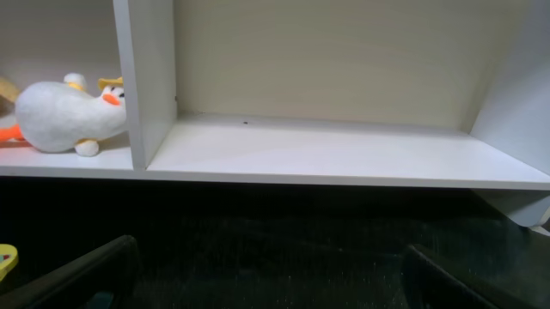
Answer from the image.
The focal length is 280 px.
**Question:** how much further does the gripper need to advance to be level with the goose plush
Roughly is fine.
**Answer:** Close to 19 cm.

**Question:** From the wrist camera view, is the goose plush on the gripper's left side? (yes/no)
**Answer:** Yes

